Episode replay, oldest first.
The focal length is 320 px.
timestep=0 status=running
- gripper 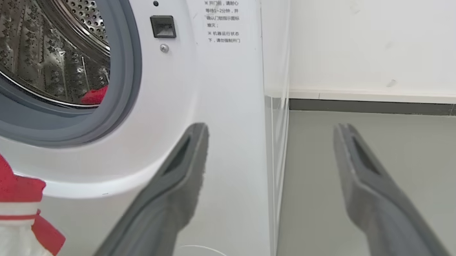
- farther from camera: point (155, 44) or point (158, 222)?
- point (155, 44)
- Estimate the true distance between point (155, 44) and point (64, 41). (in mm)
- approximately 543 mm
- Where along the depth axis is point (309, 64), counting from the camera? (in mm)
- approximately 911 mm
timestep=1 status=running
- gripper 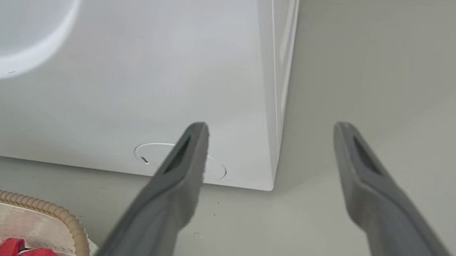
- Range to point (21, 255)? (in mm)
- approximately 409 mm
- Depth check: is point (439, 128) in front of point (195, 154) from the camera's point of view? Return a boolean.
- false
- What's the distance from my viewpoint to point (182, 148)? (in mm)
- approximately 99 mm
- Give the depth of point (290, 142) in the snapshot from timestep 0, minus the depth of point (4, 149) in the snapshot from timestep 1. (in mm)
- 392 mm
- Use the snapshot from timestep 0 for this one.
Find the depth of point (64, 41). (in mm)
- approximately 765 mm
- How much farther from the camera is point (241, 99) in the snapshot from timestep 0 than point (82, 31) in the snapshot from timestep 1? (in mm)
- 88 mm
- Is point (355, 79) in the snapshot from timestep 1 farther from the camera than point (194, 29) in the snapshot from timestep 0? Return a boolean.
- true
